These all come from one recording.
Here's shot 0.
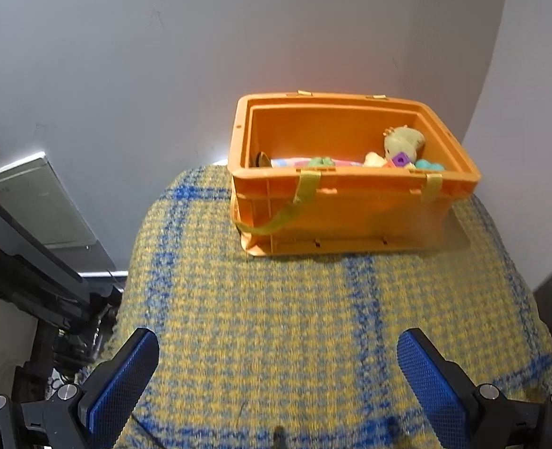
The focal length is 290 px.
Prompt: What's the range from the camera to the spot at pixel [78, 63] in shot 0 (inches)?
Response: Its depth is about 14.5 in.

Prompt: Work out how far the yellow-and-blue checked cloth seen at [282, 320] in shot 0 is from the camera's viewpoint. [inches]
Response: Depth: 13.0 in.

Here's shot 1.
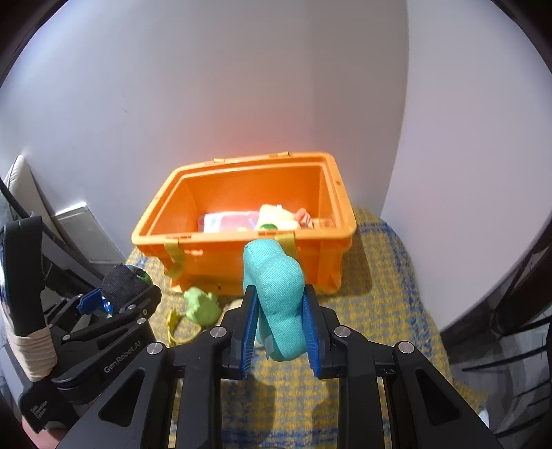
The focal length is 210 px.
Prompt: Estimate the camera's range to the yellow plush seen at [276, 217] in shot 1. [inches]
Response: Roughly 13.5 in.

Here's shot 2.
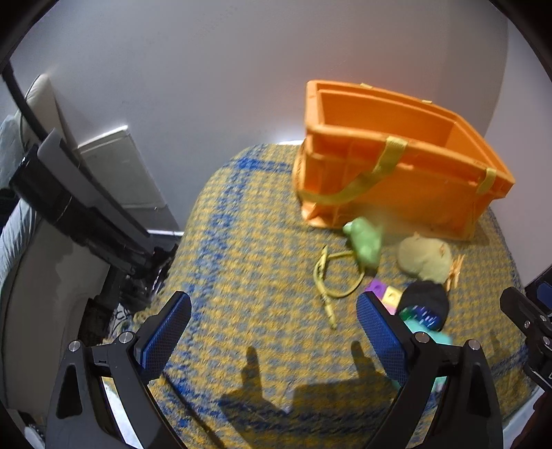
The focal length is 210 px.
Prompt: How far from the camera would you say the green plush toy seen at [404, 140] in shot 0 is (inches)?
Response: The depth is 14.7 in.

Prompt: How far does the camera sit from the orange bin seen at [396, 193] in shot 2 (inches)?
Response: Around 8.2 in.

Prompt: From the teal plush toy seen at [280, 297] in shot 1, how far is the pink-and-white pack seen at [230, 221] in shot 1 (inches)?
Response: The distance is about 13.2 in.

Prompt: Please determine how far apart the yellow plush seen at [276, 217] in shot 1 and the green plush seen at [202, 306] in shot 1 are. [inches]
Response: Just about 7.1 in.

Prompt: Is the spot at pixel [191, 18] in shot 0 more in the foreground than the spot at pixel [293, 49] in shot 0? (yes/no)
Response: yes

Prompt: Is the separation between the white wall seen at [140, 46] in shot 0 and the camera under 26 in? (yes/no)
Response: yes

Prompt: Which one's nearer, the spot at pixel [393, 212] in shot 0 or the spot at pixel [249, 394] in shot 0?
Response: Looks like the spot at pixel [249, 394] in shot 0.

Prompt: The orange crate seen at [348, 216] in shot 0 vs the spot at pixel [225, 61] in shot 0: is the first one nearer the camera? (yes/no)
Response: yes

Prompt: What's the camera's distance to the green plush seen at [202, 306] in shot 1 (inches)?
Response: Approximately 11.2 in.

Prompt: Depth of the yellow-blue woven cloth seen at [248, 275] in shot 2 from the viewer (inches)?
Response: I'd say 9.1 in.

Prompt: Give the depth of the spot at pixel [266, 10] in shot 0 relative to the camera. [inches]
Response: 13.5 in or so.

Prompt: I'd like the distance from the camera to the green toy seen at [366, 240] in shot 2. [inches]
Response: It's roughly 8.2 in from the lens.

